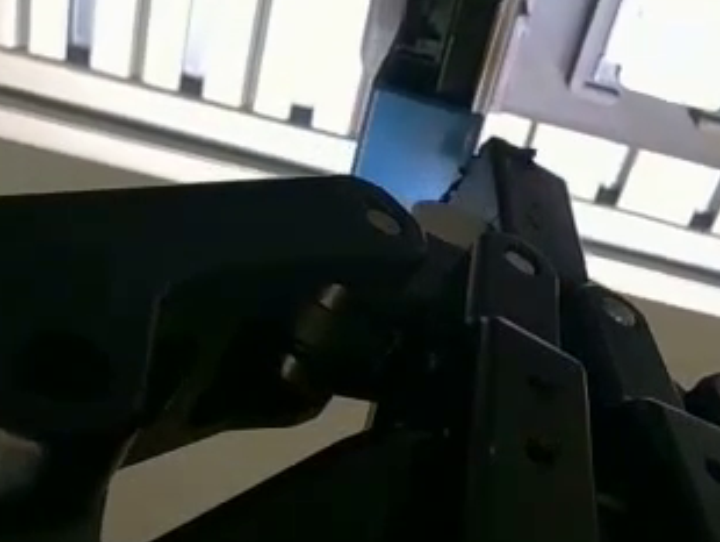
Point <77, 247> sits 8.9 centimetres from the camera.
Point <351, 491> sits 8.2 centimetres from the camera.
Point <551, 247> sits 13.8 centimetres from the camera.
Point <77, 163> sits 37.9 centimetres from the camera.
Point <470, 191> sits 15.8 centimetres from the camera.
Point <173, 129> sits 36.1 centimetres from the camera.
